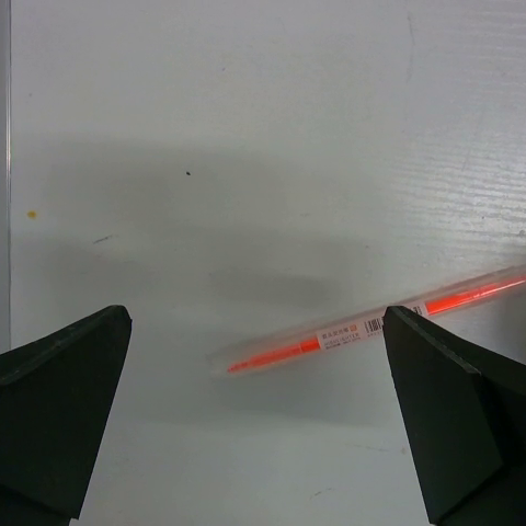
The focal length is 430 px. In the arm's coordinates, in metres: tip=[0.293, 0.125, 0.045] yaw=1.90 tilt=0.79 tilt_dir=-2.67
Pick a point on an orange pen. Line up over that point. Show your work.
Orange pen: at (274, 351)
Going straight down, the gripper lands at: (274, 293)
Gap right in the image ≈ -0.001 m
Gap up in the image ≈ -0.027 m
Image right, in the arm's axes = (cos(yaw), sin(yaw)) = (cos(1.90), sin(1.90)) = (-0.323, 0.946)
Image up, in the arm's axes = (-sin(yaw), cos(yaw)) = (-0.946, -0.323)
Move = gap right × image right + gap up × image up = -0.001 × (-0.323, 0.946) + (-0.027) × (-0.946, -0.323) = (0.026, 0.008) m
Goal = tip + move = (0.293, 0.125) + (0.026, 0.008) = (0.319, 0.133) m
Distance to move = √(0.026² + 0.008²) = 0.027 m
Lined up already (within 0.02 m)? 0.027 ≥ 0.02, so no
